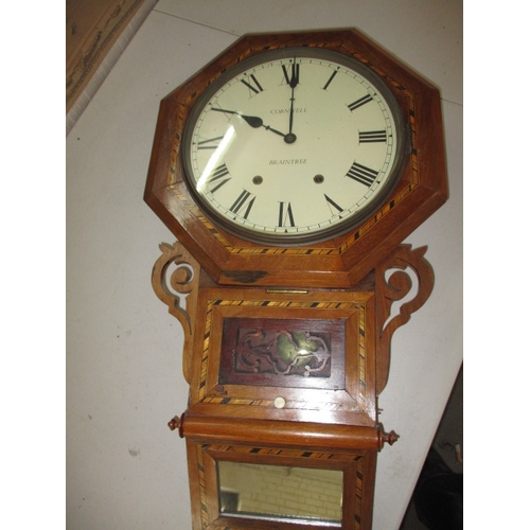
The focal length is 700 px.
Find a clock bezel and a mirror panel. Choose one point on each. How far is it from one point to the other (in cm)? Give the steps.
Clock bezel: at (327, 229), depth ≈ 95.7 cm
Mirror panel: at (280, 492), depth ≈ 93.4 cm
Difference across the image ≈ 35.7 cm
Depth difference = 95.7 − 93.4 = 2.3 cm
Straight-line distance = √(difference across the image² + depth difference²) = √(35.7² + 2.3²) = 35.8 cm
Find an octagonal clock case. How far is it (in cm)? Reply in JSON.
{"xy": [298, 159], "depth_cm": 100.4}
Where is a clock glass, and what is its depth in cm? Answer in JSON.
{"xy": [294, 146], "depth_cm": 101.2}
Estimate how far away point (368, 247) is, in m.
0.95
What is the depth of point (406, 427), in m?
0.97
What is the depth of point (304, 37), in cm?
106.5
